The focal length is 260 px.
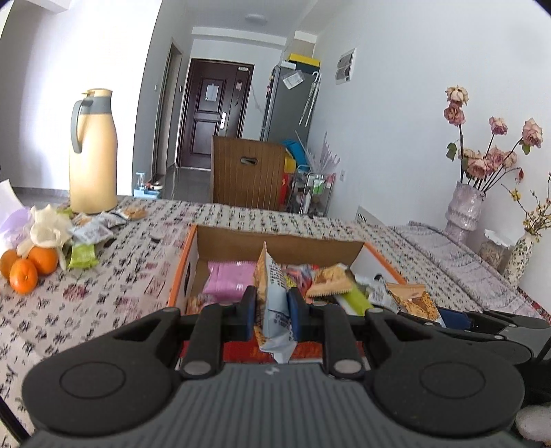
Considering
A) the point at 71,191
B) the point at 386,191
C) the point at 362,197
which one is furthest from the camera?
the point at 362,197

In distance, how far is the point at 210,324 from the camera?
0.269ft

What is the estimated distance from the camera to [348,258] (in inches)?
19.53

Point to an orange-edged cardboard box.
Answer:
[193,248]

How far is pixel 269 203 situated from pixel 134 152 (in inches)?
76.86

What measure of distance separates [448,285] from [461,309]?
10.5 cm

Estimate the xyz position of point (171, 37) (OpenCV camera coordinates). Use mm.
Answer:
(-1346, -2542, 2504)

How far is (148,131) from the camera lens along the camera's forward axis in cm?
276.8

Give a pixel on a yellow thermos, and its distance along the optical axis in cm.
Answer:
(92,151), 47.7 cm

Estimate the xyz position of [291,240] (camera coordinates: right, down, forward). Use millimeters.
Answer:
(32, 19, 459)

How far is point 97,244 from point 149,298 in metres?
0.201

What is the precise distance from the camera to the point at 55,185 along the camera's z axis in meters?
2.260

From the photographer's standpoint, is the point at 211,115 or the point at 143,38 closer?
the point at 143,38

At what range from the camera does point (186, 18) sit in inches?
107.84

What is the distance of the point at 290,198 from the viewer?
2270 mm

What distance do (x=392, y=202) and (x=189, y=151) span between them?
13.294 feet

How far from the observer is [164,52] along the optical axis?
8.059ft

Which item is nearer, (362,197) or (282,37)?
(362,197)

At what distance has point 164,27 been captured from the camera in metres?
2.130
